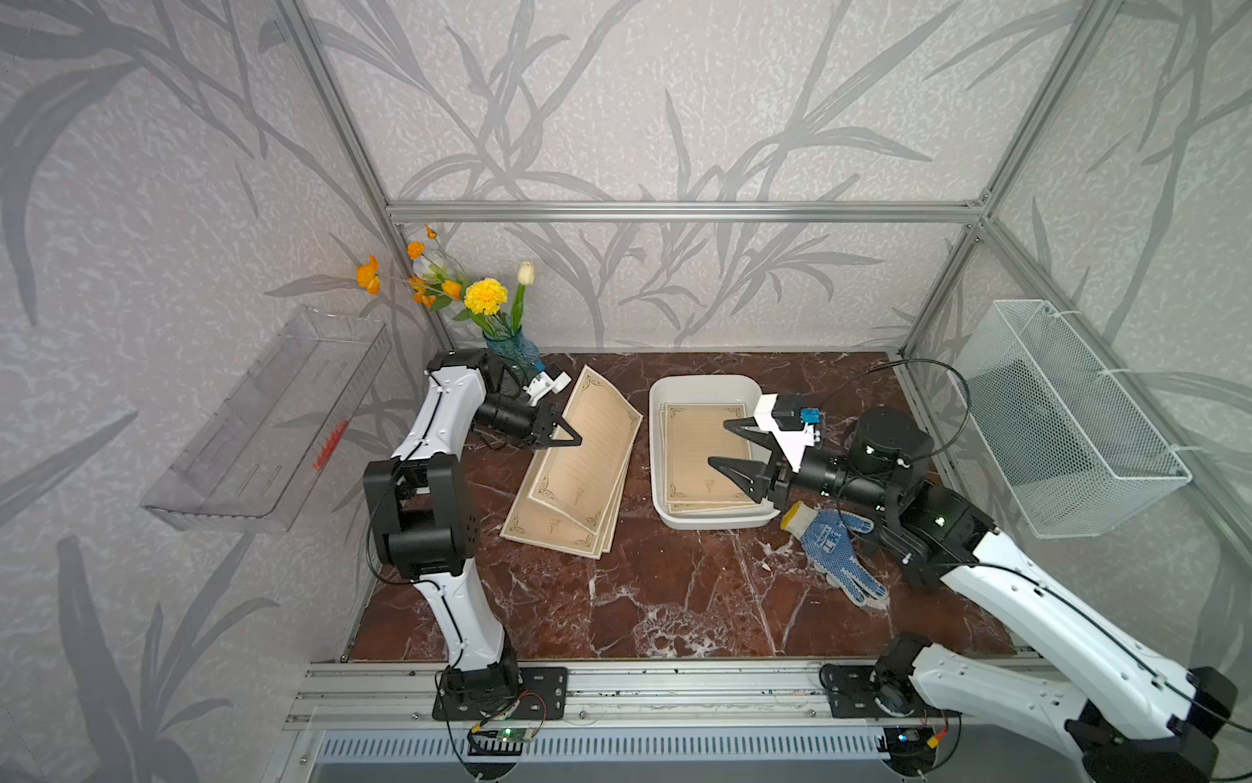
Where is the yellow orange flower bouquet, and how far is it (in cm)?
(435, 276), 101.4 cm
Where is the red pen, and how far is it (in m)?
(335, 436), 0.684 m
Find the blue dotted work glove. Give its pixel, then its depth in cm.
(828, 537), 91.1 cm
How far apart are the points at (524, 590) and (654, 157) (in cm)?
83.0
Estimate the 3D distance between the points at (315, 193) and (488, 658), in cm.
78.3
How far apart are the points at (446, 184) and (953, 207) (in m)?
1.004
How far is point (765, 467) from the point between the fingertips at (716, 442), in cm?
8.6
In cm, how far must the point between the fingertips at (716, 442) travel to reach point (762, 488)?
8.8
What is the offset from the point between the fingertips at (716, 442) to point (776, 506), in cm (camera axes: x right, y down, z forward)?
6.6, 7.2, -4.1
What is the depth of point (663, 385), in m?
1.071
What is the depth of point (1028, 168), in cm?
87.3
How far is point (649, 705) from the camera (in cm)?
74.4
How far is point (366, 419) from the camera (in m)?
0.939
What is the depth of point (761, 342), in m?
1.259
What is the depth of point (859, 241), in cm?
104.5
